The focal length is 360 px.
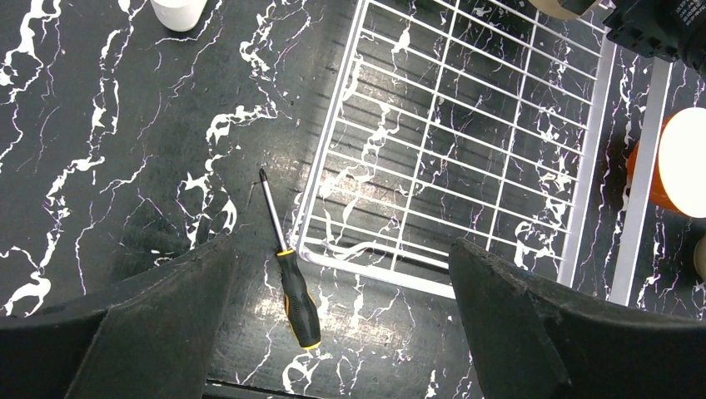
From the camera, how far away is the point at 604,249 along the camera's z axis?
1.350 ft

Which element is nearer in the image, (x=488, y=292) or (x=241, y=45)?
(x=488, y=292)

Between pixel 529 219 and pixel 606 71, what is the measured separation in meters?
0.197

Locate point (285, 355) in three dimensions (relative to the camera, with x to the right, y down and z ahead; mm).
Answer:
(-54, 133, 314)

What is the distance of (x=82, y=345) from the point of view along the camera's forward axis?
2.46 inches

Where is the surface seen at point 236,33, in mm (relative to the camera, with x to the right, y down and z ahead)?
(-95, -147, 309)

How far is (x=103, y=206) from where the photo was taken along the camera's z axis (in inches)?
11.02

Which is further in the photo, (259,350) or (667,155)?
(667,155)

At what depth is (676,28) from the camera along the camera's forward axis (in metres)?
0.227

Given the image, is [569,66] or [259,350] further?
[569,66]

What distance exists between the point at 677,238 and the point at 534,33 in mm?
314

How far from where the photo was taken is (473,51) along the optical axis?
14.62 inches

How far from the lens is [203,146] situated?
30.0cm

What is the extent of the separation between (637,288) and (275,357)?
0.424m

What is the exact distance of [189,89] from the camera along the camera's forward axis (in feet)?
0.979

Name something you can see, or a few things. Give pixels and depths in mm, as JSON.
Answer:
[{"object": "black-and-yellow screwdriver", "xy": [291, 283], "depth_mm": 300}, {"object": "orange bowl", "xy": [676, 162], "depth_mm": 374}]

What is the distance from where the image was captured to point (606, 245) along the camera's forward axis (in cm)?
41.3

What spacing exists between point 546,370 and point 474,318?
0.042 m
